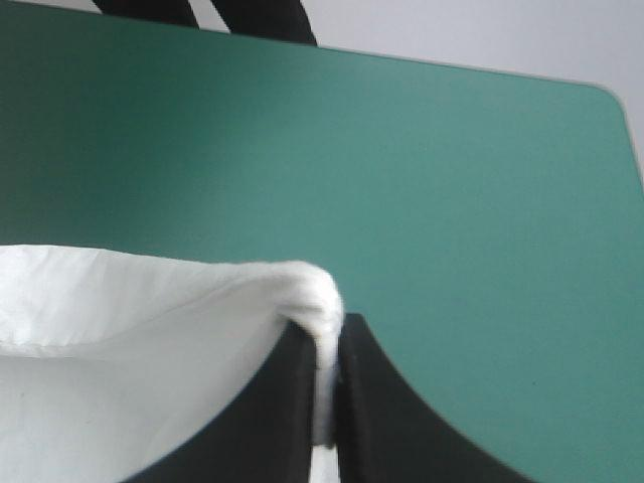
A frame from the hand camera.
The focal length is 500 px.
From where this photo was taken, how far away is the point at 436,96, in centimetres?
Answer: Roughly 56.2 centimetres
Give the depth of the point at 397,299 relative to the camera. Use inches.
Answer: Roughly 17.5 inches
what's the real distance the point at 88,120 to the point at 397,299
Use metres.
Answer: Roughly 0.339 metres
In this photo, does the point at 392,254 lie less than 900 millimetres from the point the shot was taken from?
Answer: Yes
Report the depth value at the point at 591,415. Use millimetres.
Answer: Roughly 422 millimetres
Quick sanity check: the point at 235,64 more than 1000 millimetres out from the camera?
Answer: No
